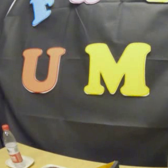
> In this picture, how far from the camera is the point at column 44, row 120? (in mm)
970 millimetres from the camera.
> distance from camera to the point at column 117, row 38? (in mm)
I'd say 867 millimetres.
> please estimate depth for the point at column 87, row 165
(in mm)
Roughly 707 millimetres.
